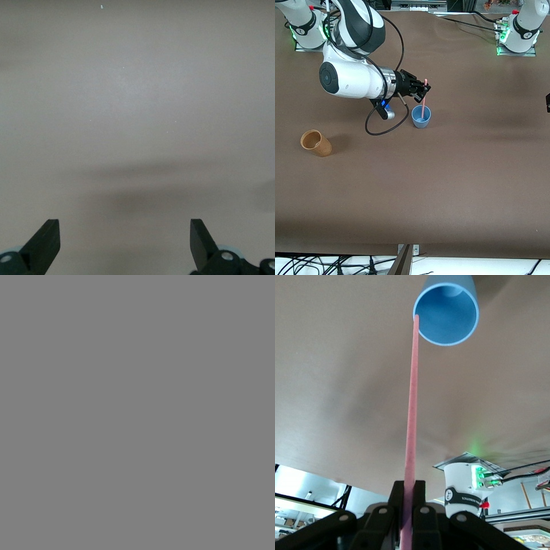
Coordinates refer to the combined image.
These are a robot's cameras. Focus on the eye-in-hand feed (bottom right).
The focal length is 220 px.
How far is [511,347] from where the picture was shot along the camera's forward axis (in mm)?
391

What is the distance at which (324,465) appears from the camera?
1029 mm

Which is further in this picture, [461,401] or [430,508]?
[461,401]

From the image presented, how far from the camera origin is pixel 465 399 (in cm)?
52.3

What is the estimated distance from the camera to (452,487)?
746 mm

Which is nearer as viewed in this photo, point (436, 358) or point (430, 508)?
point (430, 508)

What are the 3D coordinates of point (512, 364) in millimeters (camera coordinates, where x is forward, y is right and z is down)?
(421, 195, -93)

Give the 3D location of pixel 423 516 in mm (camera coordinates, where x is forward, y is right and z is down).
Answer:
(112, 5, 53)

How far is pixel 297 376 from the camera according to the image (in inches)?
21.85

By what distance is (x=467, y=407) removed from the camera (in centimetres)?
54.5

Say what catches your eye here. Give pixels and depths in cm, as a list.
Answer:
- chopstick [411, 413]: 18.8 cm
- cup [446, 310]: 31.8 cm

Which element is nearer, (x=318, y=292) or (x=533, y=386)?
(x=318, y=292)

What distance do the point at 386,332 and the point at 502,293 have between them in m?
0.207

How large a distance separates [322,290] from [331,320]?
0.052 meters

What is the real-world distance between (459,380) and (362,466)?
0.663m

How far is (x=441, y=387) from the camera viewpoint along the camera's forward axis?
505 mm

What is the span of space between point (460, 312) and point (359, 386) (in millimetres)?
323

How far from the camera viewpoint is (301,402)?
2.116ft
